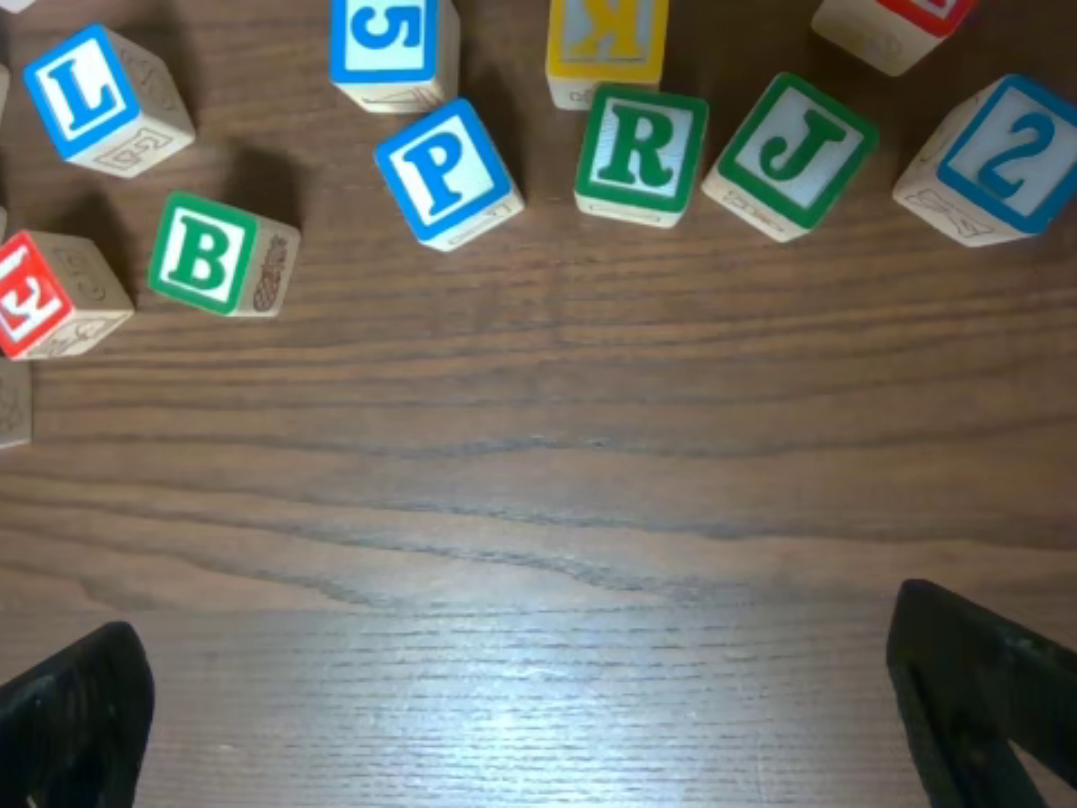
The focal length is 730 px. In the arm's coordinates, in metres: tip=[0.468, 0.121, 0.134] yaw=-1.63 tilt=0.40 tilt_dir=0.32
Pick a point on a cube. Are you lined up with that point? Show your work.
Cube: at (1013, 153)
Where the gripper would land: (565, 485)
Offset right in the picture ≈ 0.110 m
Offset up in the picture ≈ 0.091 m
Picture right, in the arm's axes = (cos(yaw), sin(yaw)) = (cos(-1.63), sin(-1.63)) = (-0.059, -0.998)
Picture up, in the arm's axes = (-sin(yaw), cos(yaw)) = (0.998, -0.059)
Move = offset right × picture right + offset up × picture up = 0.110 × (-0.059, -0.998) + 0.091 × (0.998, -0.059) = (0.084, -0.115) m
Goal = tip + move = (0.468, 0.121) + (0.084, -0.115) = (0.552, 0.006) m
Length of the move = √(0.084² + (-0.115)²) = 0.142 m
Lined up (within 0.02 m)? 0.142 ≥ 0.02, so no
